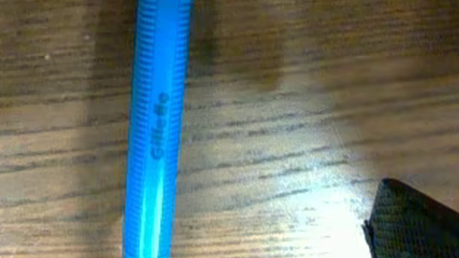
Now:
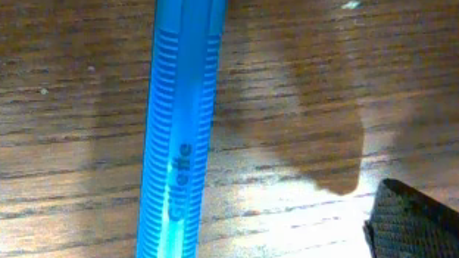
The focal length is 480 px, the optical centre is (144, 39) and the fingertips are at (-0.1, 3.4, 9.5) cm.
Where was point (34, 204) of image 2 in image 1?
[39, 157]
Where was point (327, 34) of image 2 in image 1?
[281, 7]
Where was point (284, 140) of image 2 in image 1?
[250, 99]
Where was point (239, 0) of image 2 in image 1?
out of view
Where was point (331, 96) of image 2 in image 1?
[287, 61]
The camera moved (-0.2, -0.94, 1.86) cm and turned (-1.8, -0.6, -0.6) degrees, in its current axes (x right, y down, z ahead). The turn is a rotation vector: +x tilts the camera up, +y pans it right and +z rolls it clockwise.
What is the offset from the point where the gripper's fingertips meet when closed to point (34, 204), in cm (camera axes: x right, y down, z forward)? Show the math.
Match in image 1: (39, 157)
Lens distortion: small
Corrected for the turn = (39, 157) rotated by (1.8, 0.6, 0.6) degrees = (44, 140)
Disparity in y = 140 - 204 = -64 px
Pixels from centre = 140 - 39 = 101 px
Depth = (focal length * move down - pixels from centre * move ahead) / disparity = (480 * (-0.94) - 101 * 1.86) / (-64) = (-451.2 - 187.86) / (-64) = -639.06 / (-64) = 10.0 cm
Right of the camera = (x - centre x) * depth / focal length = (34 - 144) * 10.0 / 480 = -2.3 cm
Down from the camera = (y - centre y) * depth / focal length = (204 - 39) * 10.0 / 480 = 3.4 cm
Offset = (right, down, depth) - fingertips = (-2.3, 3.4, 10.0) - (-0.1, 3.4, 9.5) = (-2.2, 0.0, 0.5) cm
Is that point where the fingertips would close? maybe
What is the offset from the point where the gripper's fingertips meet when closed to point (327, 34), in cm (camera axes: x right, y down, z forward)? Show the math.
Match in image 1: (281, 7)
Lens distortion: small
Corrected for the turn = (281, 7) rotated by (1.8, 0.6, 0.6) degrees = (287, -7)
Disparity in y = -7 - 34 = -41 px
Pixels from centre = -7 - 39 = -46 px
Depth = (focal length * move down - pixels from centre * move ahead) / disparity = (480 * (-0.94) - (-46) * 1.86) / (-41) = (-451.2 - (-85.56)) / (-41) = -365.64 / (-41) = 8.9 cm
Right of the camera = (x - centre x) * depth / focal length = (327 - 144) * 8.9 / 480 = 3.4 cm
Down from the camera = (y - centre y) * depth / focal length = (34 - 39) * 8.9 / 480 = -0.1 cm
Offset = (right, down, depth) - fingertips = (3.4, -0.1, 8.9) - (-0.1, 3.4, 9.5) = (3.5, -3.5, -0.6) cm
Is that point where the fingertips would close? no
